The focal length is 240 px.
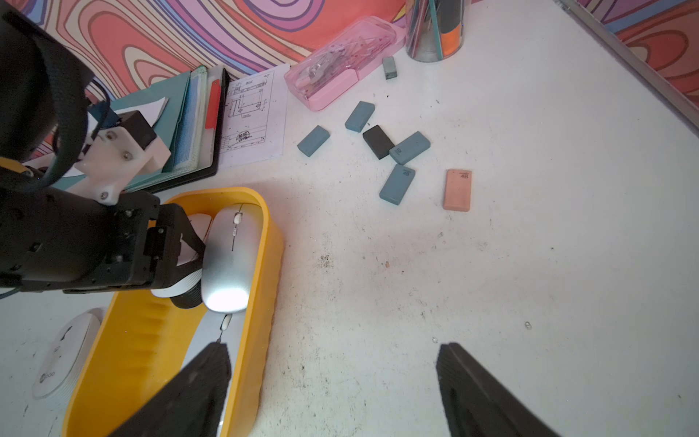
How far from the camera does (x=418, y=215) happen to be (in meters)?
0.28

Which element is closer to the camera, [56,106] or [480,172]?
[56,106]

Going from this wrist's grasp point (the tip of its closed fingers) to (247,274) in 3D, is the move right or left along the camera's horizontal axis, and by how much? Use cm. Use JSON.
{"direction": "left", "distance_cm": 9.1}

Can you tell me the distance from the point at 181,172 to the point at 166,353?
23.7 centimetres

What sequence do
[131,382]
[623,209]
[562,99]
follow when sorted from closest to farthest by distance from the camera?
[623,209], [131,382], [562,99]

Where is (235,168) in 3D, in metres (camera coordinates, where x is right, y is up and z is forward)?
(-0.164, 0.074, 0.390)

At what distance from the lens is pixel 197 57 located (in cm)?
46.1

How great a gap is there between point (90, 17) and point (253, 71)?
253mm

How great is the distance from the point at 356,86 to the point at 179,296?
374 mm

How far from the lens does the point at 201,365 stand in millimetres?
80

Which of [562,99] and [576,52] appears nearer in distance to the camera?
[562,99]

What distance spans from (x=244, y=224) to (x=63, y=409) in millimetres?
302

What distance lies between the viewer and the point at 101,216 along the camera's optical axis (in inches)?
7.11

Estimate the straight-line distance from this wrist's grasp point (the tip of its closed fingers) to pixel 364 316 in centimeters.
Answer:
16.5

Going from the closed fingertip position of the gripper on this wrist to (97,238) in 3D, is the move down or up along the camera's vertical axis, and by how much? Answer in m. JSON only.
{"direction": "up", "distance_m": 0.037}

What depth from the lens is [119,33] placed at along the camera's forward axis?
417mm

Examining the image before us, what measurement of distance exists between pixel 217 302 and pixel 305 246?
110 mm

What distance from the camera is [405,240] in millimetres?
276

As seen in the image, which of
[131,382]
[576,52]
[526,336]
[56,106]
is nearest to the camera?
[56,106]

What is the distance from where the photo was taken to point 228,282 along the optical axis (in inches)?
9.46

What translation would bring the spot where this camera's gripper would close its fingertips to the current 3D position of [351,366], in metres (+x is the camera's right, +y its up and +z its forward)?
(0.013, -0.083, 0.141)

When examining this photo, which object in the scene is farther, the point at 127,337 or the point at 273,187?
the point at 273,187

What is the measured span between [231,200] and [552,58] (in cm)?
46.4

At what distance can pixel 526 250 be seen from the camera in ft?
0.80

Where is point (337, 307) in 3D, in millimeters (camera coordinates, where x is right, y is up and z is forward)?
(-1, -90, 263)

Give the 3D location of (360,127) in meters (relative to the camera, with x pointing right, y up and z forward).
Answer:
(0.033, 0.123, 0.356)

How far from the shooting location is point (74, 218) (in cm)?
16.2
